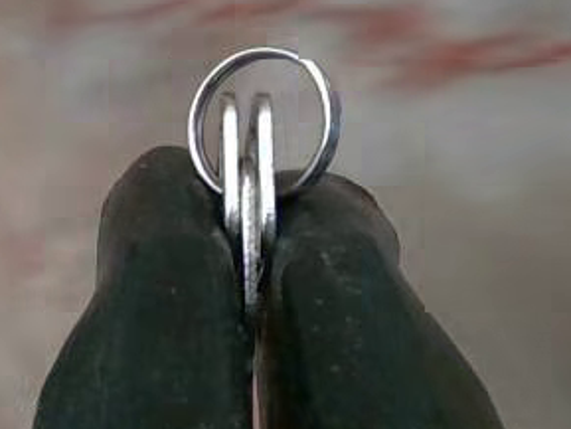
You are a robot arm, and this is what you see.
Pixel x=99, y=295 has a depth from the camera of 7 cm.
The straight-line distance between pixel x=99, y=295 and pixel x=64, y=44 is 22 cm.
Measured from the camera, pixel x=190, y=236 is 7 cm away.
Measured from the camera, pixel x=50, y=44 is 27 cm away.
The Euclidean distance from pixel x=242, y=174 to pixel x=50, y=44 measures 21 cm.
